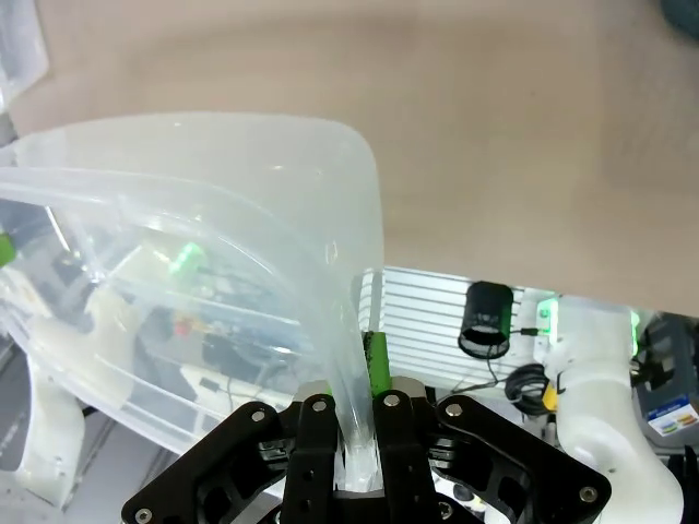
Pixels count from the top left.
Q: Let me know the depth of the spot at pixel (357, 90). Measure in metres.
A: 0.321 metres
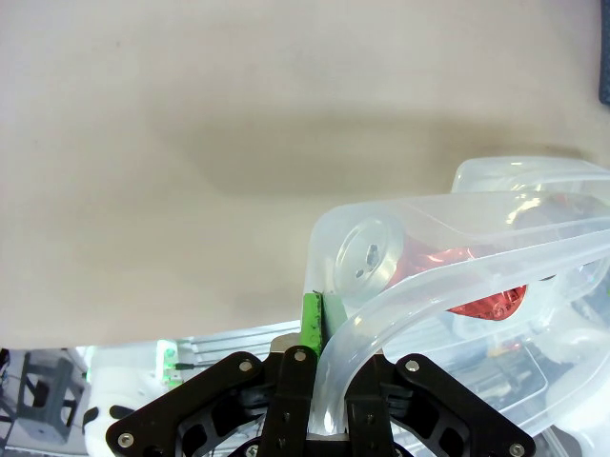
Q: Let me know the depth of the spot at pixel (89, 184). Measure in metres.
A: 0.280 metres
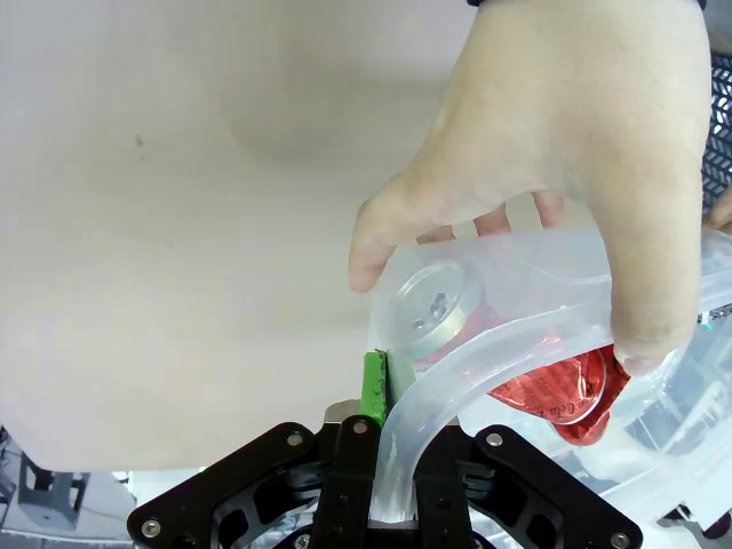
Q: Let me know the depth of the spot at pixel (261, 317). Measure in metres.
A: 0.384 metres
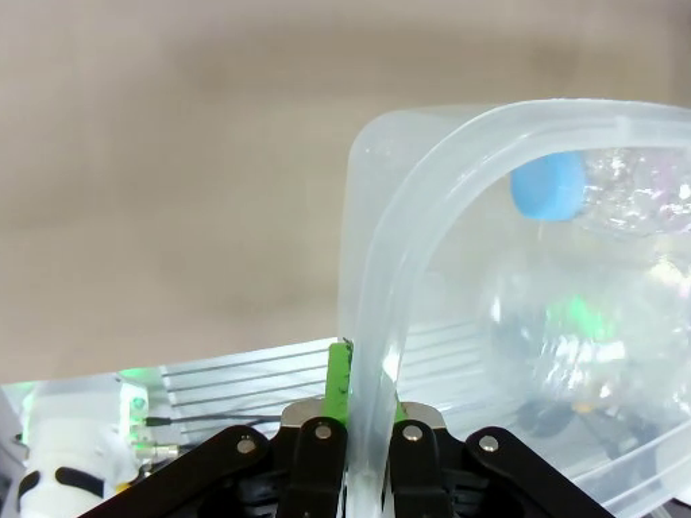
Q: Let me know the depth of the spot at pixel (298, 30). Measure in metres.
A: 0.319 metres
